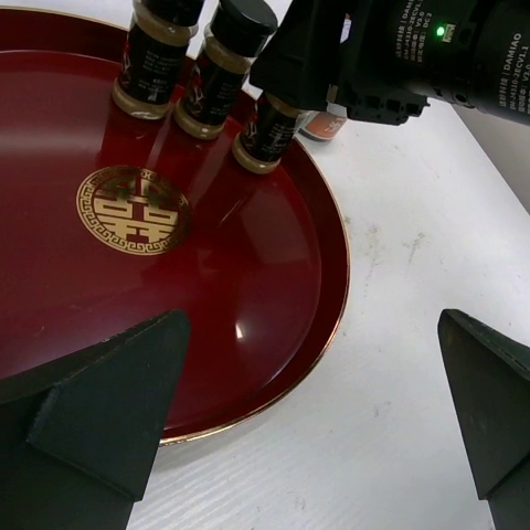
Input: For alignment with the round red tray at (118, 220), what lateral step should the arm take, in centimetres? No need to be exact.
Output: Estimate: 12 centimetres to the left.
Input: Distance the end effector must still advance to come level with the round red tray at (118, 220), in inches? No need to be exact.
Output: About 4 inches.
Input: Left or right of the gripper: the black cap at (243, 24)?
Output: Left, as far as I can tell.
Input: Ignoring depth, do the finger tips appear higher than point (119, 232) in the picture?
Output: No.
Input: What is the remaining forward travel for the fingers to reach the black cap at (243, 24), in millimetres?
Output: About 205 millimetres along the axis.
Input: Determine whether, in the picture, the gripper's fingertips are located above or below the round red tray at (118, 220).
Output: In the picture, the gripper's fingertips are below the round red tray at (118, 220).
